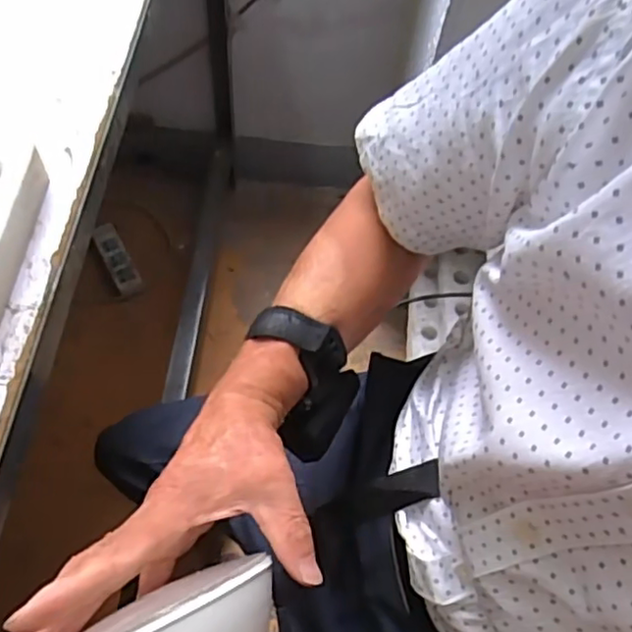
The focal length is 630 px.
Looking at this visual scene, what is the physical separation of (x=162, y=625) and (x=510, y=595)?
17.0cm

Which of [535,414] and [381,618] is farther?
[381,618]

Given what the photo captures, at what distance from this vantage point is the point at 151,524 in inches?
11.86

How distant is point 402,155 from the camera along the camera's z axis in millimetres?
372

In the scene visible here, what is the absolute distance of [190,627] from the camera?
26.0 cm

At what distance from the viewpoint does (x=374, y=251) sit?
415mm

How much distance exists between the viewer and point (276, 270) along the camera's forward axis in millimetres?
1417

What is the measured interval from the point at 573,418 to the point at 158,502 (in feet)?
0.648

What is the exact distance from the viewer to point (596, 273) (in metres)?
0.224

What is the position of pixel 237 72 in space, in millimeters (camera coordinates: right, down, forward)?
(-158, -487, 1256)

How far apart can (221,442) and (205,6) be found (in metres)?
1.062

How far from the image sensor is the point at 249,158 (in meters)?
1.481

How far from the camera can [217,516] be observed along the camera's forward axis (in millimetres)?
313

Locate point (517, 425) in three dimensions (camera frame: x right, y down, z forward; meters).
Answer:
(0.085, 0.046, 0.266)

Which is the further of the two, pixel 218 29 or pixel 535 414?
pixel 218 29

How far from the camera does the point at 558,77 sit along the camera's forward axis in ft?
0.839

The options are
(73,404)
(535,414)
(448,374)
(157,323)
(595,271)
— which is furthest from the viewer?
(157,323)

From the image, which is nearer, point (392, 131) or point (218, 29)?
point (392, 131)

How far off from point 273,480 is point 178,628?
82mm

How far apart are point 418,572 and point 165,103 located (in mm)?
1249

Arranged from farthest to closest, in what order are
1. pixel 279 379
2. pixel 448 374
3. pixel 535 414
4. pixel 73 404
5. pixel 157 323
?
pixel 157 323, pixel 73 404, pixel 448 374, pixel 279 379, pixel 535 414

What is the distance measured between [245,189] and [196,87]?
28.0cm

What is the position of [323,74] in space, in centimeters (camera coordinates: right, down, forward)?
(1.5, -49.2, 128.1)
